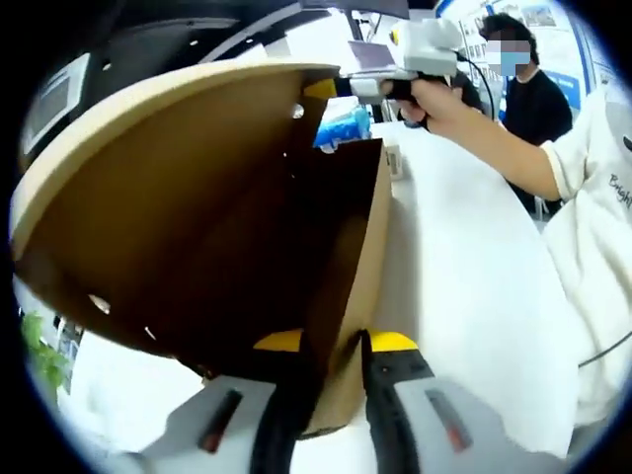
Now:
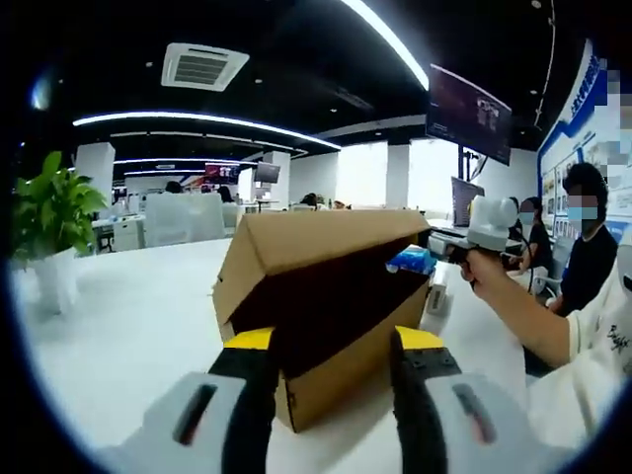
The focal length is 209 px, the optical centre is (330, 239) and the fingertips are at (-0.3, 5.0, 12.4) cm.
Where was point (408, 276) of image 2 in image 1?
[356, 147]
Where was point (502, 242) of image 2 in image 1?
[450, 65]
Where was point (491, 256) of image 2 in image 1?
[439, 84]
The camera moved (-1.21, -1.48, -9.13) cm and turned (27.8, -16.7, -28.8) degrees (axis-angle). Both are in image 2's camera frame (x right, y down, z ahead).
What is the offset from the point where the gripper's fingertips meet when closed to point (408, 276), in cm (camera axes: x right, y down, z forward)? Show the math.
Match in image 1: (356, 147)
Lens distortion: too large to triangulate
Estimated depth ≈ 34.0 cm
Right of the camera ≈ 13.4 cm
Down from the camera ≈ 6.5 cm
From the fingertips = (right, down, depth) - fingertips = (13.4, 6.5, 34.0) - (-0.3, 5.0, 12.4) = (13.7, 1.5, 21.6) cm
Between the fingers? no
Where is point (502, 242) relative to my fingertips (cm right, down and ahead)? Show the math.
Match in image 1: (450, 65)
Lens distortion: too large to triangulate
Estimated depth ≈ 21.3 cm
Right of the camera ≈ 23.4 cm
Down from the camera ≈ 0.4 cm
From the fingertips = (right, down, depth) - fingertips = (23.4, 0.4, 21.3) - (-0.3, 5.0, 12.4) = (23.7, -4.6, 8.9) cm
Between the fingers? no
